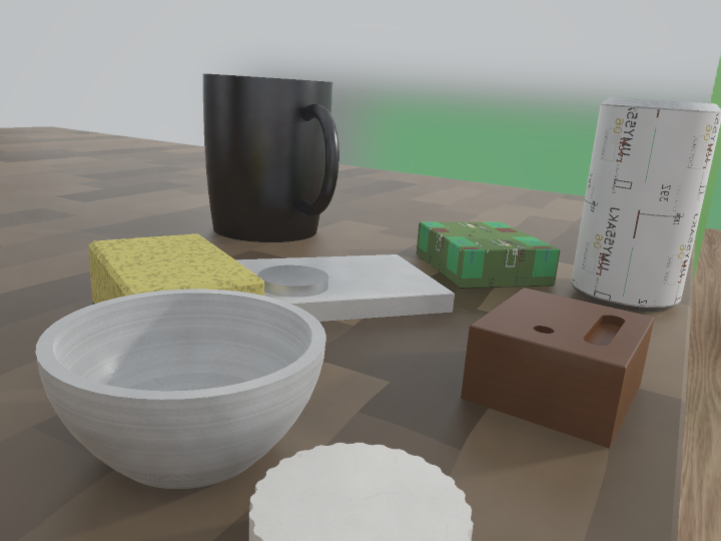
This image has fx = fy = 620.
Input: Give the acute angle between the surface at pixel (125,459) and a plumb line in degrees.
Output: About 28°
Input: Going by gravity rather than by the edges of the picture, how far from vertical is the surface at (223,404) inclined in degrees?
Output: About 4°
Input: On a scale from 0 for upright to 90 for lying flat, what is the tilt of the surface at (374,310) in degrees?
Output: About 0°
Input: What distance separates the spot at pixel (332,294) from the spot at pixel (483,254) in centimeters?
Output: About 11.1 centimetres
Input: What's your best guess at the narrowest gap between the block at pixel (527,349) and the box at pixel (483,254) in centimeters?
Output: About 9.3 centimetres
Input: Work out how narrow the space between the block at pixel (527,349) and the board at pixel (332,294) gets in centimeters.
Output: About 5.4 centimetres
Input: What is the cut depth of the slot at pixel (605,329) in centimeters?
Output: About 0.4 centimetres
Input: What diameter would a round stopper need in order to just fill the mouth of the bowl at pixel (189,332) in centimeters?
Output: About 7.8 centimetres
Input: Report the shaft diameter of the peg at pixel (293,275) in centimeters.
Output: About 3.9 centimetres
